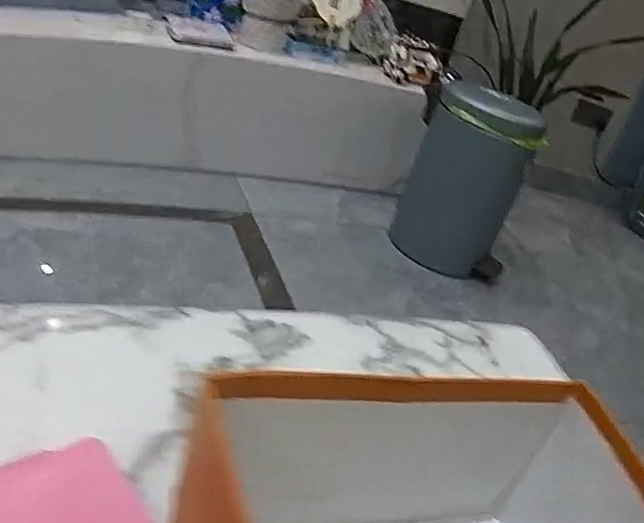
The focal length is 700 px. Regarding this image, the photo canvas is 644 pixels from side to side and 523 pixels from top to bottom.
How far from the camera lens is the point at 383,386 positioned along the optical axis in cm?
31.0

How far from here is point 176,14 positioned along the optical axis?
1683mm

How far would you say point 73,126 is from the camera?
1510mm

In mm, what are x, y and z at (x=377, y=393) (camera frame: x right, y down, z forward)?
(25, 59, 312)

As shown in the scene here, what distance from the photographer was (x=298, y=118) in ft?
5.50

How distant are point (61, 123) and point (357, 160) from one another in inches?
28.82

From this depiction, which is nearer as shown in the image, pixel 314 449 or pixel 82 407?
pixel 314 449

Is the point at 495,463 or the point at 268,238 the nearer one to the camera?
the point at 495,463

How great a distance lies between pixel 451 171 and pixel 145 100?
0.69m

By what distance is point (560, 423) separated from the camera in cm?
37.1

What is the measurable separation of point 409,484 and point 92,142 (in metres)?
1.38

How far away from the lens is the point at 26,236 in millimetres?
1261

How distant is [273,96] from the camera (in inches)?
64.11

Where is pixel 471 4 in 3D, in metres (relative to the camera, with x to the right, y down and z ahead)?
(0.431, -0.755, 1.906)

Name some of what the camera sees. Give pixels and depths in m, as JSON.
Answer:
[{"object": "pink packet", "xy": [41, 515], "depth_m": 0.296}]

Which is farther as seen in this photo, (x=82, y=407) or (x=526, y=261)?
(x=526, y=261)

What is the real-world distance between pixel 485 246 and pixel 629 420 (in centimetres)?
50.5

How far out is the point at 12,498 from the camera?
0.30 metres
